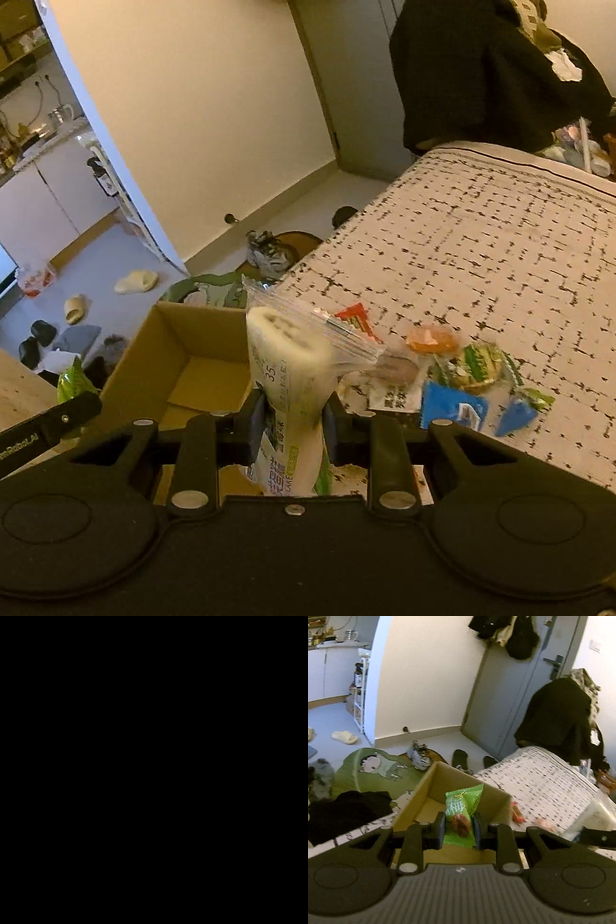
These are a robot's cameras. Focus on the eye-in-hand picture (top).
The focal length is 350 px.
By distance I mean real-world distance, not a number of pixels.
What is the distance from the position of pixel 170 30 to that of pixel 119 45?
0.196 meters

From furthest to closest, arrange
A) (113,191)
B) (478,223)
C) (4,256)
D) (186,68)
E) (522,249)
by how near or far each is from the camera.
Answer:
(4,256) > (113,191) > (186,68) > (478,223) > (522,249)

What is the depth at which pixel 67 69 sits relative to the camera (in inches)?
32.84

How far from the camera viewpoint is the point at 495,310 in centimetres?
35.2

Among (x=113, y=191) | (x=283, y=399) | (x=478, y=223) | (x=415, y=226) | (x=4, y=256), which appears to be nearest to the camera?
(x=283, y=399)

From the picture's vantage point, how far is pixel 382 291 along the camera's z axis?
0.428 meters

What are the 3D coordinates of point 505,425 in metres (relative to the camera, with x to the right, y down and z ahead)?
(0.166, 0.098, 0.252)

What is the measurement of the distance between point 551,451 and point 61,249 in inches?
102.33

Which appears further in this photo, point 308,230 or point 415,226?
point 308,230

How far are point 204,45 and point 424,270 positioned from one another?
1.213 meters

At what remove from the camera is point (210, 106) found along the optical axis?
114.7 cm

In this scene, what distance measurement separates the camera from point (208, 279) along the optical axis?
52.66 inches

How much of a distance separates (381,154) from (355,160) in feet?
0.593

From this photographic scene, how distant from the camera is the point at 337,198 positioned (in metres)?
1.518

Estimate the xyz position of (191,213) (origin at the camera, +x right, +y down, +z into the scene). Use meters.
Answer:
(-0.455, -0.372, 1.300)

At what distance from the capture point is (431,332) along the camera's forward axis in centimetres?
33.9

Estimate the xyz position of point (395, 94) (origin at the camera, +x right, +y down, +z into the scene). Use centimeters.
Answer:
(34.6, -82.9, 117.0)

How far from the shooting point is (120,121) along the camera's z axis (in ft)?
3.127

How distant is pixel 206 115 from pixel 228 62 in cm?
24.1

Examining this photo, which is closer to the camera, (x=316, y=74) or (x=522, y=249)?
(x=522, y=249)

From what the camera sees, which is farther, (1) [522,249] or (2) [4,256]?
(2) [4,256]

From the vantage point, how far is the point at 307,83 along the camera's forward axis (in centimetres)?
136.9

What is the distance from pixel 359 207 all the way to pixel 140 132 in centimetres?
91.5
